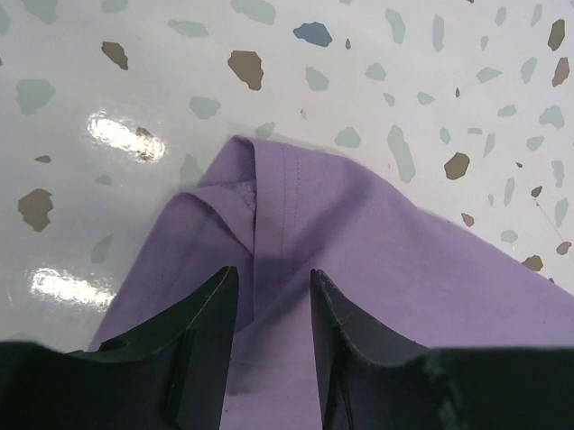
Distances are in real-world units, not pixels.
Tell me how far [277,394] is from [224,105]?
14.4 cm

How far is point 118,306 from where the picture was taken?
6.03 inches

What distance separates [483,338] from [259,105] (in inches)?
7.53

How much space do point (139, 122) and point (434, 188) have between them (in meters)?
0.158

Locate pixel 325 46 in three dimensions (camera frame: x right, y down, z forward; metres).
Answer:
(0.019, -0.084, 0.174)

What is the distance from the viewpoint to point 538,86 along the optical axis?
21.7cm

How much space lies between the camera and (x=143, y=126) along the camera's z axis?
0.502ft

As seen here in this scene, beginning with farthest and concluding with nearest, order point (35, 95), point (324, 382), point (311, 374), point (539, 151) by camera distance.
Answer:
point (539, 151) → point (311, 374) → point (35, 95) → point (324, 382)

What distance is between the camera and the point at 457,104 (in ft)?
0.656

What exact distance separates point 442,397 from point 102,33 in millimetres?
172

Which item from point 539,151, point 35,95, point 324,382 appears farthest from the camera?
point 539,151

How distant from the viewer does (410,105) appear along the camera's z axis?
0.626 ft

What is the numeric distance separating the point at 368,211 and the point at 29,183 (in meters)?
0.147

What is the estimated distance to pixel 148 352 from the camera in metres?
0.064

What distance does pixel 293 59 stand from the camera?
0.558ft

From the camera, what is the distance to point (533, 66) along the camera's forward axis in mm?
215

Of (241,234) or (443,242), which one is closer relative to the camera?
(241,234)

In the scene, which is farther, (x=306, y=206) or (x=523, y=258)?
(x=523, y=258)

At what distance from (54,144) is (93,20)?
0.053 metres

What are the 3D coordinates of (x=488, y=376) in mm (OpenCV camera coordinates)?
(19, 15, 32)

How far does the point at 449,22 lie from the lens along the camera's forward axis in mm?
195

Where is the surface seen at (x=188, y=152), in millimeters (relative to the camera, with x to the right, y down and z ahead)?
(-44, -28, 159)
